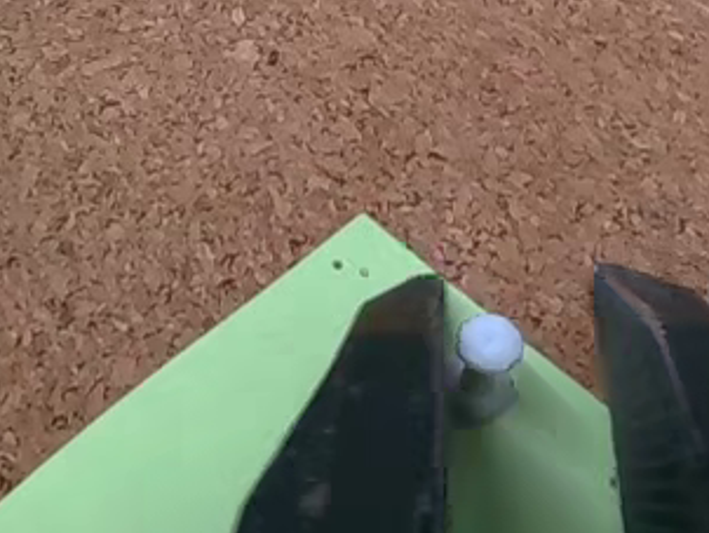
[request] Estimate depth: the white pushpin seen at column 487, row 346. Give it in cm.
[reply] Approximately 9.1 cm.
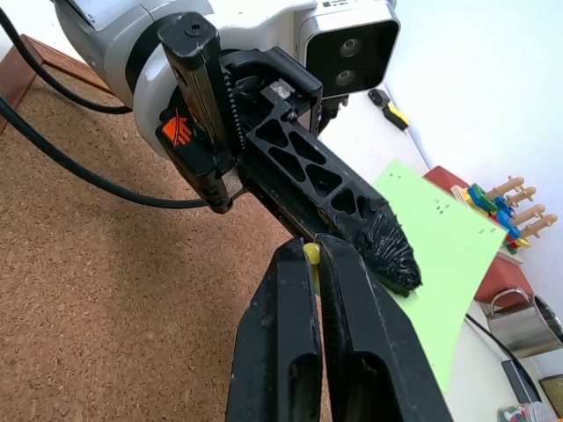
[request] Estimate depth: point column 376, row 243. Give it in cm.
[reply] Approximately 11.1 cm.
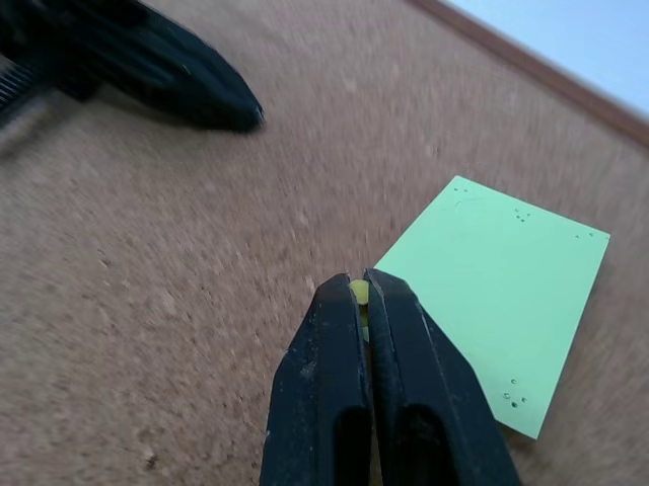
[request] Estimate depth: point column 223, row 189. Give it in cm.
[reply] Approximately 14.4 cm.
